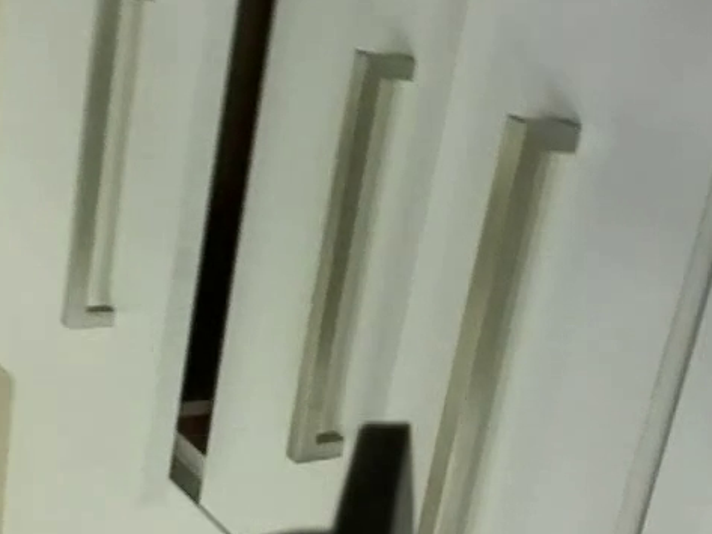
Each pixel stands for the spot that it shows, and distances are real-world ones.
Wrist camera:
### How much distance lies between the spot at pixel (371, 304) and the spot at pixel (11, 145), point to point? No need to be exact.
0.55 m

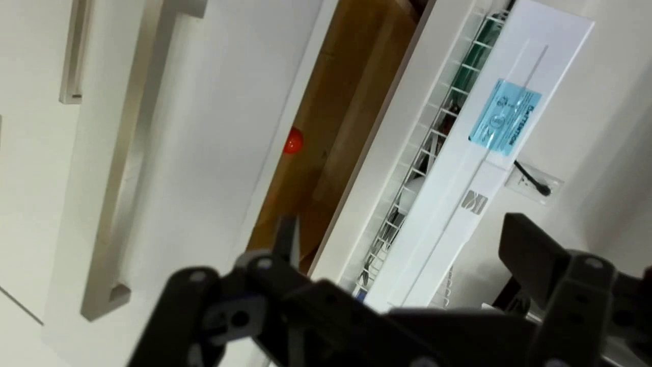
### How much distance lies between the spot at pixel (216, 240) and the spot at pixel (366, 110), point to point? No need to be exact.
0.50 m

